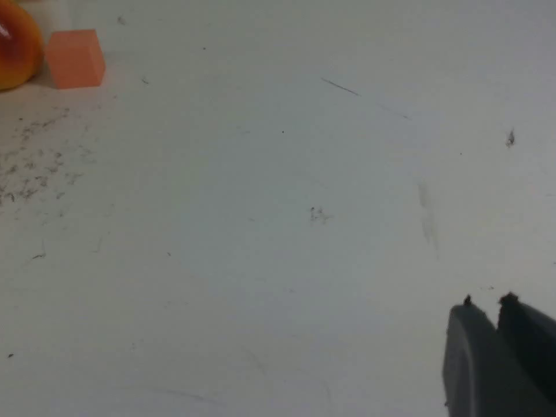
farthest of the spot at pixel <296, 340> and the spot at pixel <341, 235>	the spot at pixel <341, 235>
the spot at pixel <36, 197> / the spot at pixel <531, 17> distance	45 centimeters
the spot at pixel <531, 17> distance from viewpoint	49 centimeters
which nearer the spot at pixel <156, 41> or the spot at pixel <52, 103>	the spot at pixel <52, 103>
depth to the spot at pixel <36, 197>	34 centimeters
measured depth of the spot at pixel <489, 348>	9 centimeters
